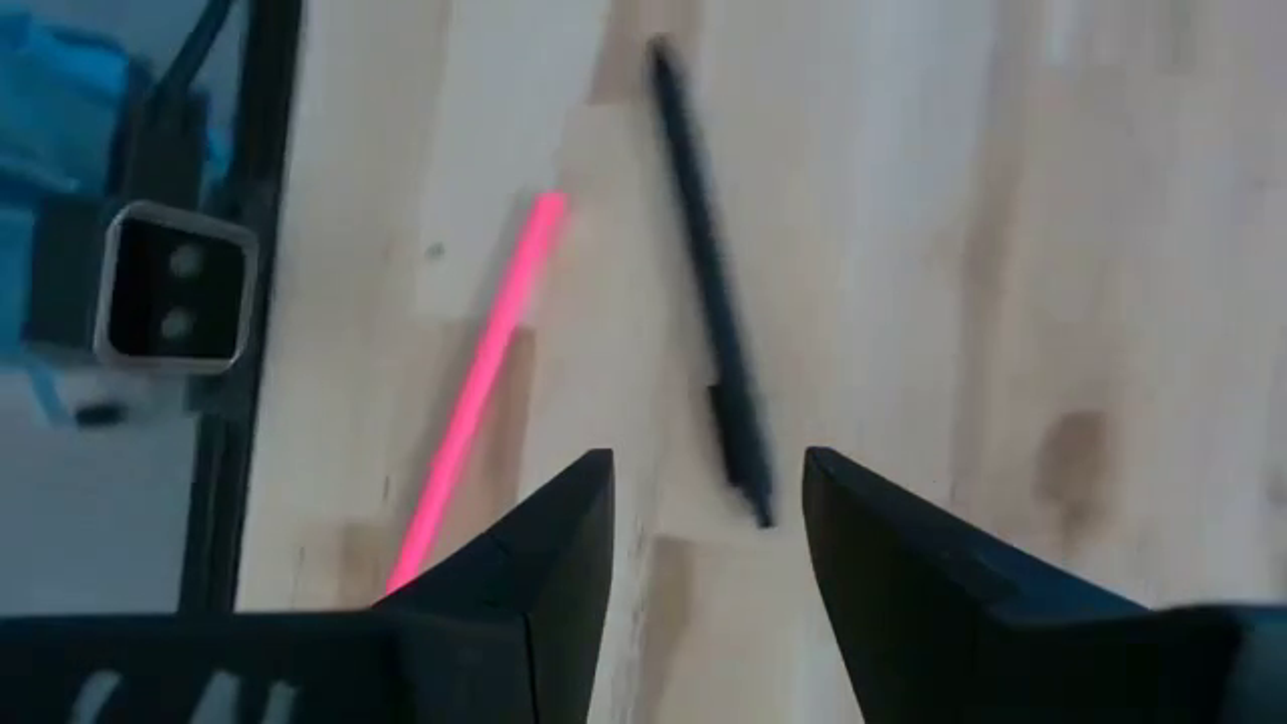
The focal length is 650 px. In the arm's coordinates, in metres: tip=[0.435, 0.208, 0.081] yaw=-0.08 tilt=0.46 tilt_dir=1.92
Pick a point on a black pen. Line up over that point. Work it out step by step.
Black pen: at (726, 371)
Spot straight below the gripper: (750, 445)
Offset right in the picture ~ -0.007 m
Offset up in the picture ~ 0.021 m
Picture right, in the arm's axes = (cos(yaw), sin(yaw)) = (cos(-0.08), sin(-0.08)) = (0.997, -0.080)
Picture up, in the arm's axes = (-sin(yaw), cos(yaw)) = (0.080, 0.997)
Move = offset right * picture right + offset up * picture up = -0.007 * (0.997, -0.080) + 0.021 * (0.080, 0.997) = (-0.005, 0.021) m
Target = tip + move = (0.435, 0.208) + (-0.005, 0.021) = (0.430, 0.229) m
Length of the move = sqrt((-0.005)**2 + 0.021**2) = 0.022 m
Lined up before the move (within 0.02 m)? 0.022 >= 0.02, so no
